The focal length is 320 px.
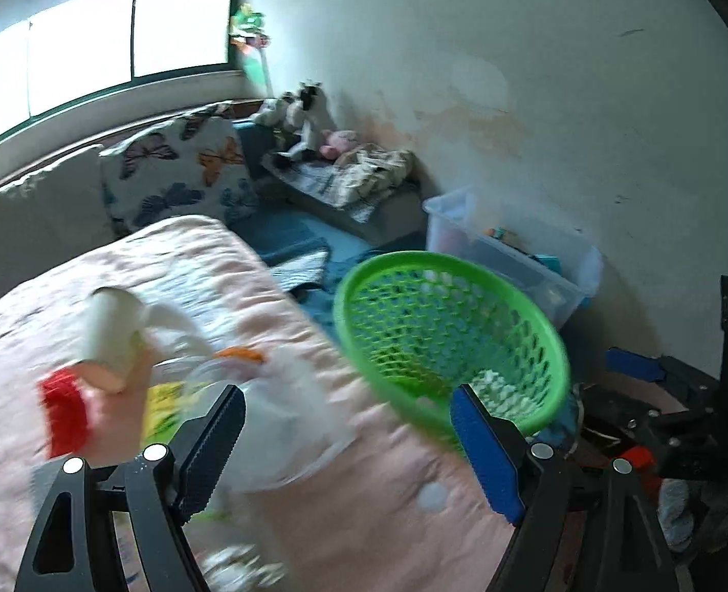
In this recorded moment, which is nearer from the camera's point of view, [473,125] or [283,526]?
[283,526]

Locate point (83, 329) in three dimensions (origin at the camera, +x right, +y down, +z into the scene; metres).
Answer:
(-0.249, 0.028, 0.196)

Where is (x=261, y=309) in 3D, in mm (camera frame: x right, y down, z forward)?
(-106, 14, 315)

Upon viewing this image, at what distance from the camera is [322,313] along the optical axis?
0.76 metres

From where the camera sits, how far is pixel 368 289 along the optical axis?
0.38m

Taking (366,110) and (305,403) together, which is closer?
(305,403)

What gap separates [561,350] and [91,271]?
64.7cm

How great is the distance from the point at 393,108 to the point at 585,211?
740mm

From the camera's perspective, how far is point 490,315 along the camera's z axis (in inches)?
16.70

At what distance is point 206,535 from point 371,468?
0.13 m

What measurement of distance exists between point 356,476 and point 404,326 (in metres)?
0.29

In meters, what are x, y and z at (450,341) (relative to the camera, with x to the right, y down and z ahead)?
(0.135, 0.070, 0.475)

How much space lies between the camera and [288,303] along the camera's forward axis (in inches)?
13.22

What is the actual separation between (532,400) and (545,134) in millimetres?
745

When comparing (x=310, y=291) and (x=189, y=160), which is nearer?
(x=310, y=291)

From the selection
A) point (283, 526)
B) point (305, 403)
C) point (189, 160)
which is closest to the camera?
point (283, 526)

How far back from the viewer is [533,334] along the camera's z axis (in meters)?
0.37

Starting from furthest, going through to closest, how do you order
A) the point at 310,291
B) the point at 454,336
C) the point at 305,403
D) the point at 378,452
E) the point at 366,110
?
the point at 366,110
the point at 310,291
the point at 454,336
the point at 305,403
the point at 378,452

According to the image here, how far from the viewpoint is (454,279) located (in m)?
0.43

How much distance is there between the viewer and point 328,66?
1089mm

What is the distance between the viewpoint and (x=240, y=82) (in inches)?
61.32

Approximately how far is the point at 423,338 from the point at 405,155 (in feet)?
2.56

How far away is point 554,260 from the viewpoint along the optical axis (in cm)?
73.4
